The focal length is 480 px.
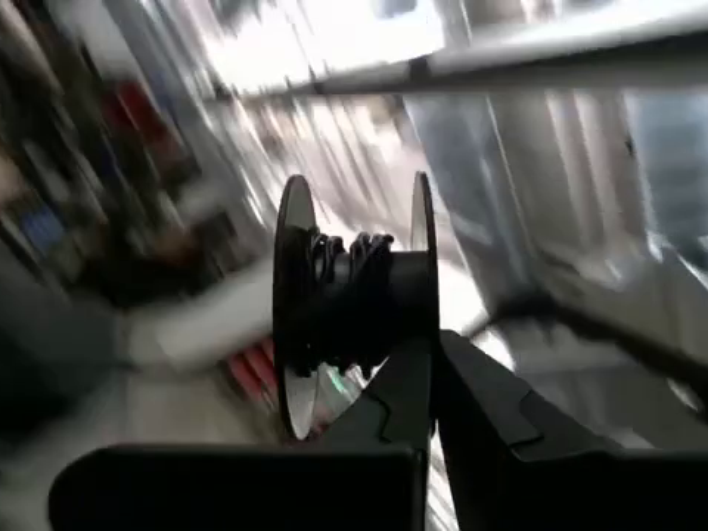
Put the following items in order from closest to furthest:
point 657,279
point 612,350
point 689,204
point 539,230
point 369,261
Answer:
point 369,261 → point 612,350 → point 689,204 → point 657,279 → point 539,230

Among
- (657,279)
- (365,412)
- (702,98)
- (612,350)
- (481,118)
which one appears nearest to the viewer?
(365,412)

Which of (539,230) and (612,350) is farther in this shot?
(539,230)

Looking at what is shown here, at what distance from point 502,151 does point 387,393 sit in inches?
112.78

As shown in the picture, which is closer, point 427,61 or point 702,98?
point 702,98

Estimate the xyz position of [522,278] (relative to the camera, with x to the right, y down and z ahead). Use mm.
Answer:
(1090, 81, 3022)

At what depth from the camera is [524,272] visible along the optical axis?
301.2 cm

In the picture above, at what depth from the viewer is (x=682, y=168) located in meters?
1.341

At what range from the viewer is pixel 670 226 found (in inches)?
58.31

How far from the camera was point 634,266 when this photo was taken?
1.857 meters

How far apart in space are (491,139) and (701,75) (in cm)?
182.5

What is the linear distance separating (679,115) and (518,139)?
1.428 m

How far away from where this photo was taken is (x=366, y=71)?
7.291 ft

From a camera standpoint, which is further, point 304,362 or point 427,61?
point 427,61

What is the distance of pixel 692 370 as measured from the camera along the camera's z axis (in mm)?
536

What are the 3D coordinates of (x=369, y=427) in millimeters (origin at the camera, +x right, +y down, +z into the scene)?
(2, 22, 63)

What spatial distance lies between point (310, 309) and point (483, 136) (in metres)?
2.703

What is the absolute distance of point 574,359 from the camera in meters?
0.668

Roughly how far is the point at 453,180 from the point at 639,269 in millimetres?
1223

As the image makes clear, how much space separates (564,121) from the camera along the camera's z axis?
220.8 centimetres

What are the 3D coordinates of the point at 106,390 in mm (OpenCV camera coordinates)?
(-119, 60, 237)

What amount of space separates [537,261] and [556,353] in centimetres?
249.6

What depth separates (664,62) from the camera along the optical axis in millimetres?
917
